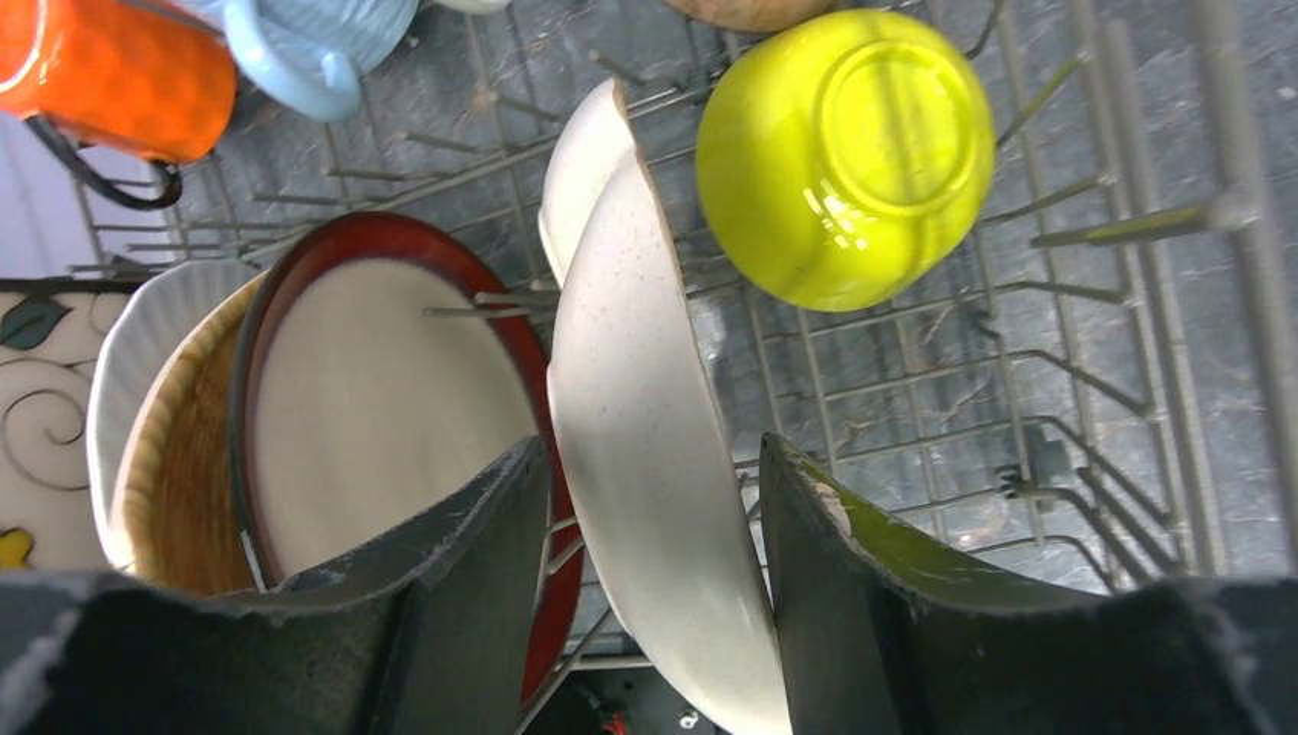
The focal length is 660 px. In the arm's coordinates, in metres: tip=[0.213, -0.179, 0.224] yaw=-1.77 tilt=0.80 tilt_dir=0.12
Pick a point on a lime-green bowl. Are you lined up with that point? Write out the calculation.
Lime-green bowl: at (845, 130)
Spot straight below the gripper: (651, 452)
Error right in the picture ≈ 0.037 m
Error up in the picture ≈ 0.087 m
Picture right, in the arm's axes = (cos(yaw), sin(yaw)) = (cos(-1.77), sin(-1.77)) = (-0.198, -0.980)
Picture up, in the arm's axes = (-sin(yaw), cos(yaw)) = (0.980, -0.198)
Move = error right × picture right + error up × picture up = 0.037 × (-0.198, -0.980) + 0.087 × (0.980, -0.198) = (0.078, -0.053) m
Goal = tip + move = (0.213, -0.179) + (0.078, -0.053) = (0.291, -0.232) m
Length of the move = √(0.078² + (-0.053)²) = 0.094 m
Lined up (within 0.02 m)? 0.094 ≥ 0.02, so no
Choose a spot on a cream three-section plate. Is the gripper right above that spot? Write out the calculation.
Cream three-section plate: at (632, 405)
Spot straight below the gripper: (651, 452)
Error right in the picture ≈ 0.001 m
Error up in the picture ≈ 0.014 m
Picture right, in the arm's axes = (cos(yaw), sin(yaw)) = (cos(-1.77), sin(-1.77)) = (-0.198, -0.980)
Picture up, in the arm's axes = (-sin(yaw), cos(yaw)) = (0.980, -0.198)
Move = error right × picture right + error up × picture up = 0.001 × (-0.198, -0.980) + 0.014 × (0.980, -0.198) = (0.014, -0.004) m
Goal = tip + move = (0.213, -0.179) + (0.014, -0.004) = (0.227, -0.183) m
Length of the move = √(0.014² + (-0.004)²) = 0.015 m
Lined up (within 0.02 m)? 0.015 < 0.02, so yes
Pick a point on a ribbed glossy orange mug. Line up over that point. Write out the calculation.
Ribbed glossy orange mug: at (115, 72)
Spot straight below the gripper: (651, 452)
Error right in the picture ≈ -0.312 m
Error up in the picture ≈ 0.143 m
Picture right, in the arm's axes = (cos(yaw), sin(yaw)) = (cos(-1.77), sin(-1.77)) = (-0.198, -0.980)
Picture up, in the arm's axes = (-sin(yaw), cos(yaw)) = (0.980, -0.198)
Move = error right × picture right + error up × picture up = -0.312 × (-0.198, -0.980) + 0.143 × (0.980, -0.198) = (0.202, 0.277) m
Goal = tip + move = (0.213, -0.179) + (0.202, 0.277) = (0.415, 0.098) m
Length of the move = √(0.202² + 0.277²) = 0.343 m
Lined up to begin with (within 0.02 m)? 0.343 ≥ 0.02, so no
